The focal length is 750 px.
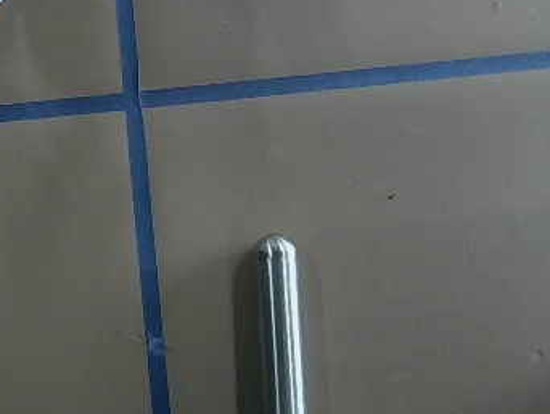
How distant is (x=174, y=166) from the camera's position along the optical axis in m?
0.408

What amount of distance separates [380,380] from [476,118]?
151mm

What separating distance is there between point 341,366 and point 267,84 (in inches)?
6.20

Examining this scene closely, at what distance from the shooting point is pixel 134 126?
405mm

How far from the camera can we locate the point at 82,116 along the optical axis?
403 millimetres

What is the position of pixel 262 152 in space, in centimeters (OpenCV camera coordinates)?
(-0.7, -3.0, 41.1)

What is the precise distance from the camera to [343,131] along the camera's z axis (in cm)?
41.5

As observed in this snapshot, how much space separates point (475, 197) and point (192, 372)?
18.1 cm

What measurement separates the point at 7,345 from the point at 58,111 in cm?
13.0

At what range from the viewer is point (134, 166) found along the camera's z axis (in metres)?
0.406

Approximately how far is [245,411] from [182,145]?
5.79 inches

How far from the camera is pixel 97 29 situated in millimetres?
402

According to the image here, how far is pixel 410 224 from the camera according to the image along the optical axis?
41.9 cm

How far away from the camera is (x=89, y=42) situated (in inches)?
15.82

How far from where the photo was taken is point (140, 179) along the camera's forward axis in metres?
0.407

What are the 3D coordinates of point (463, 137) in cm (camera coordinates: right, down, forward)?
(10.2, -3.8, 42.0)

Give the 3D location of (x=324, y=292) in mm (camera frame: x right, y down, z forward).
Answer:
(26, 46, 416)

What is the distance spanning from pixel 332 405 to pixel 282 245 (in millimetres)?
92
